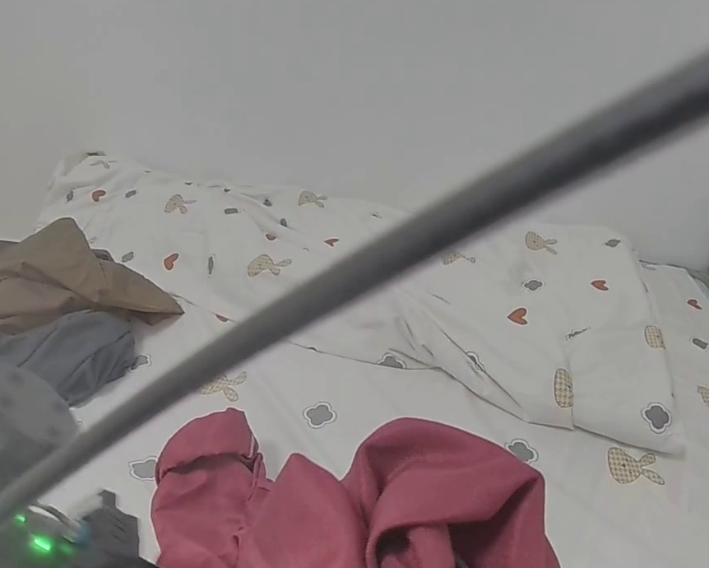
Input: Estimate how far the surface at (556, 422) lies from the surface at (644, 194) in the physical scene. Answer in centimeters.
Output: Estimated: 77.1 cm.
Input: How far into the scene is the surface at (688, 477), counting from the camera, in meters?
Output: It's about 0.442 m away.
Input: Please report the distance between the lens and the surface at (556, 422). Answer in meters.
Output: Somewhere near 0.530 m.
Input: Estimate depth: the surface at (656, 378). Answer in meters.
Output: Maybe 0.530 m.
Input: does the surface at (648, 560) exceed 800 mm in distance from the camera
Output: No
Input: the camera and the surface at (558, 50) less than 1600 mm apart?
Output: Yes
